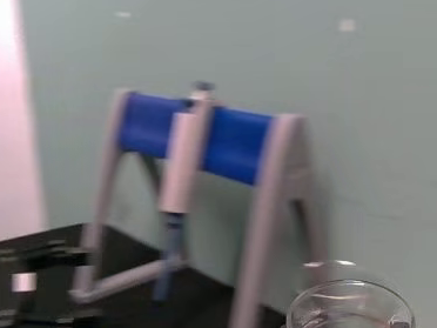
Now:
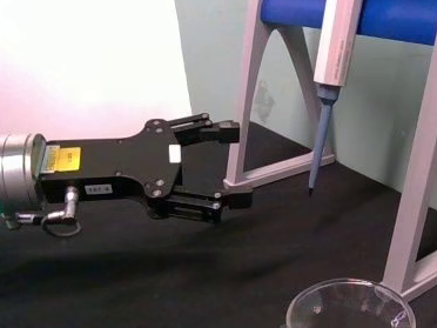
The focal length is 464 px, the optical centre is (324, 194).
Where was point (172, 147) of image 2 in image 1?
[22, 275]
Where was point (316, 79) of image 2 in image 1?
[163, 206]
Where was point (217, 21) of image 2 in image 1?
[74, 129]
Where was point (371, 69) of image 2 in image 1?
[219, 188]
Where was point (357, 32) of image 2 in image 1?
[200, 169]
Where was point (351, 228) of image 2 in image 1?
out of view
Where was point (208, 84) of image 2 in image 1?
[60, 186]
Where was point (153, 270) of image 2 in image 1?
out of view
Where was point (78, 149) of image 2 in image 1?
out of view
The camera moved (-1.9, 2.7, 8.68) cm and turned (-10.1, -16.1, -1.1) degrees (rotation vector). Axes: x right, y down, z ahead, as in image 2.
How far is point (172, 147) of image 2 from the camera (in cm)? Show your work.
In image 1: (22, 275)
Lens distortion: too large to triangulate
Depth ≈ 35.6 cm
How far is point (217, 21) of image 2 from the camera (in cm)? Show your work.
In image 1: (74, 129)
Lens distortion: small
With the camera's turn undone = (74, 129) rotated by (10.1, 16.1, 1.1) degrees = (219, 50)
Parallax in y = 50 - 21 = 29 px
Pixels from centre = 50 - 194 = -144 px
Depth = (focal length * move down - pixels from centre * move ahead) / parallax = (464 * 2.7 - (-144) * 8.68) / 29 = (1252.8 - (-1249.92)) / 29 = 2502.72 / 29 = 86.3 cm
